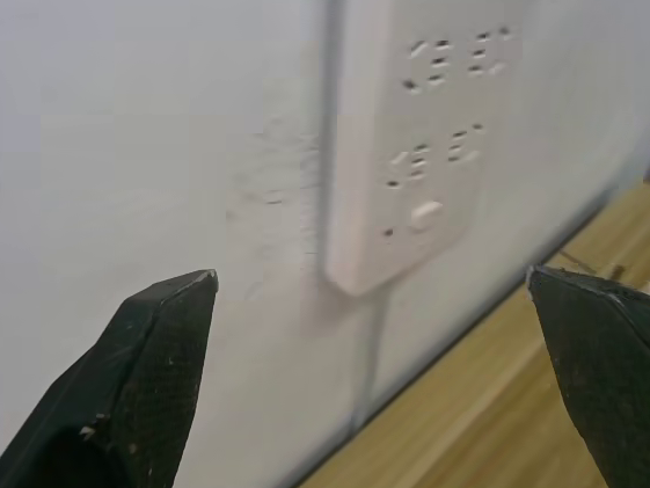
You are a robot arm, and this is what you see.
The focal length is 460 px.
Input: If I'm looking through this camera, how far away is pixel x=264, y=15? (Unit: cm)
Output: Around 14.1 centimeters.
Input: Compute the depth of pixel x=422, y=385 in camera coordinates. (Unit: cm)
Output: Around 39.4 centimeters.
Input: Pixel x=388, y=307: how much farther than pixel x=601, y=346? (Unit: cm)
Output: Around 23.3 centimeters.
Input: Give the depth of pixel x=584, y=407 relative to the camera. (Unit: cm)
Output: Around 8.0 centimeters.
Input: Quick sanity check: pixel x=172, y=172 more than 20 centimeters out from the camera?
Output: No.
